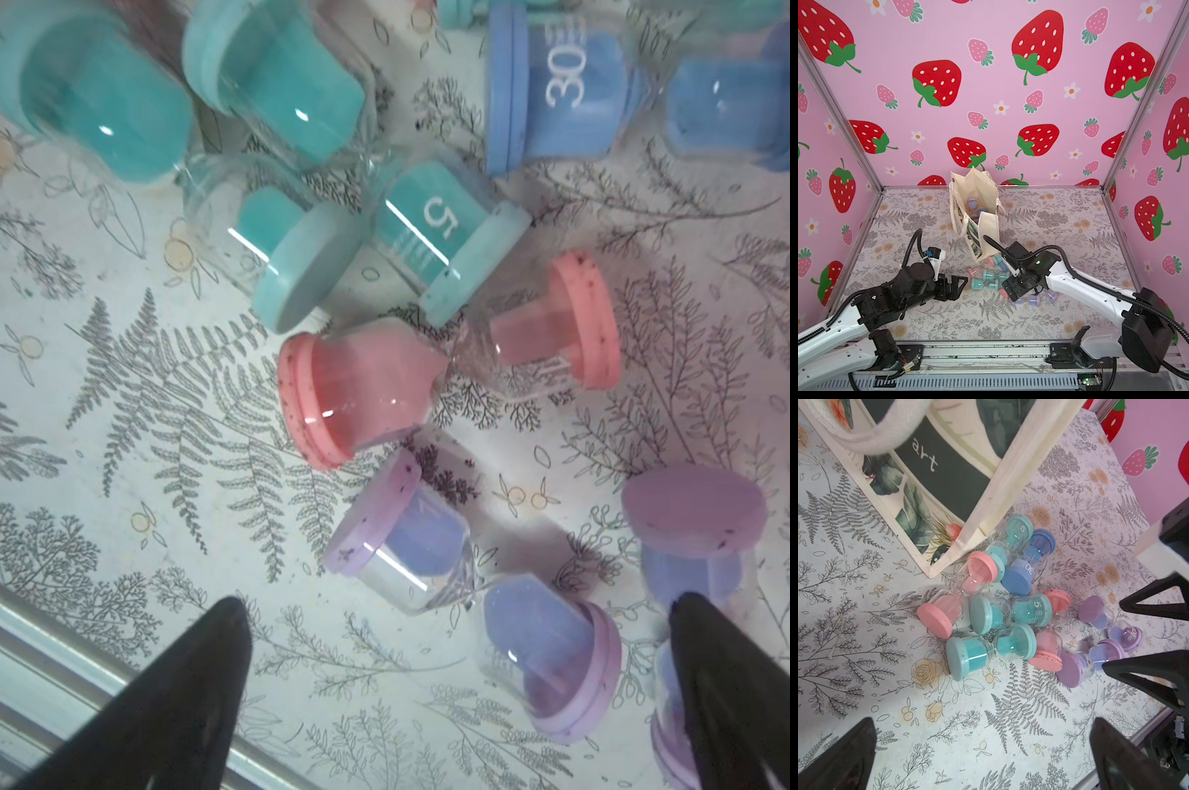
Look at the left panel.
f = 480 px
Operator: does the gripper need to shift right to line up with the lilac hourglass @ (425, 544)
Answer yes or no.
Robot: no
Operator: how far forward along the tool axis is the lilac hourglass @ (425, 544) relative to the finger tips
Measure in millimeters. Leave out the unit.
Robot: 49
